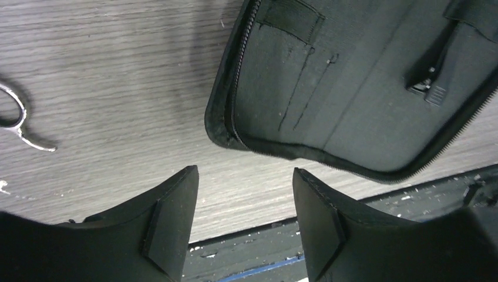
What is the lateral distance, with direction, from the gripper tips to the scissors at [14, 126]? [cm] 12.1 cm to the left, roughly.
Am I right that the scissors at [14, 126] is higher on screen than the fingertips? Yes.
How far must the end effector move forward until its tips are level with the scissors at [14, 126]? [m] Estimated 0.010 m.
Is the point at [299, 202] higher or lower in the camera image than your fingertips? The point at [299, 202] is lower in the camera image.
